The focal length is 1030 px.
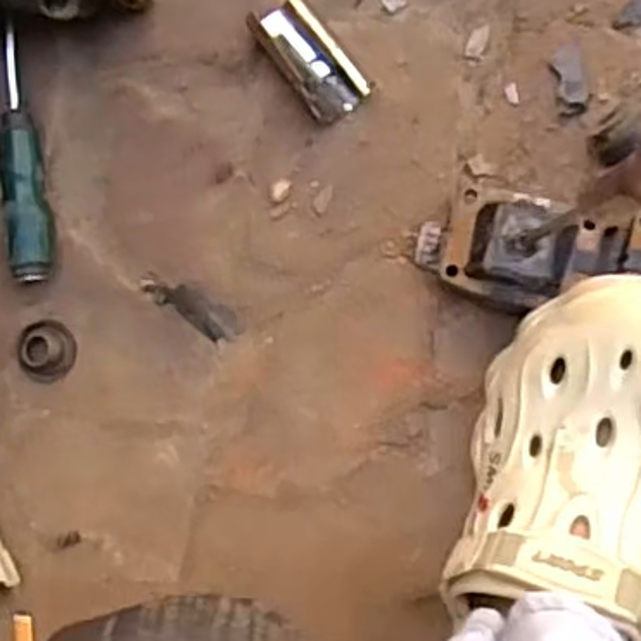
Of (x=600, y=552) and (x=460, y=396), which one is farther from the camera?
(x=460, y=396)

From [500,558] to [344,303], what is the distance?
17.4 cm

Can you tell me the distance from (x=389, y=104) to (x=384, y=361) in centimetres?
14.4

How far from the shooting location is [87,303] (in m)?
0.601

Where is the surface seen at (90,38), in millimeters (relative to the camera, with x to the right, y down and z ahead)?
(-135, -166, 595)

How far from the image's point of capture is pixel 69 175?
0.603 meters

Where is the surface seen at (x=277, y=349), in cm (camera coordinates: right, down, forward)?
(-2.5, 1.7, 59.0)

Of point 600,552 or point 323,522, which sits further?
point 323,522

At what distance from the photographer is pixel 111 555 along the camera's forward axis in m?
0.612

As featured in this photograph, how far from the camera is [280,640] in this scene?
282mm

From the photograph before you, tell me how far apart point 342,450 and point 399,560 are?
0.069m

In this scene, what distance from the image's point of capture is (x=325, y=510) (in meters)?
0.590

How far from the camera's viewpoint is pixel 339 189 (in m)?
0.581

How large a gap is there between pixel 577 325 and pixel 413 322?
119 millimetres

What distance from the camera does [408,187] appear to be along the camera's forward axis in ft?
1.888

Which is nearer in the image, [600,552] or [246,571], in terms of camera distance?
[600,552]

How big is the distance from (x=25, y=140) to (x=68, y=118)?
3.0 centimetres

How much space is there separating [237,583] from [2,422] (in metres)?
0.171

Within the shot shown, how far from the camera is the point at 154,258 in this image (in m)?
0.597

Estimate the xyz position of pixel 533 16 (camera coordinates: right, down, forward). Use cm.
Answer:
(11.7, -16.7, 57.1)

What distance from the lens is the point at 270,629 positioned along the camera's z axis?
283 millimetres
